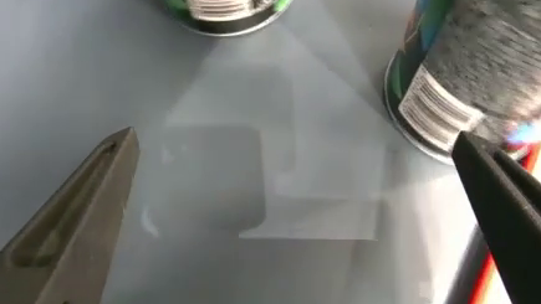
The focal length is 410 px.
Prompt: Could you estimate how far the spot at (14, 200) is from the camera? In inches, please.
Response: 7.1 inches.

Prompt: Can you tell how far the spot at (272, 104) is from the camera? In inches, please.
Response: 7.3 inches.

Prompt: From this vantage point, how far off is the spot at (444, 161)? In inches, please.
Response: 6.7 inches.

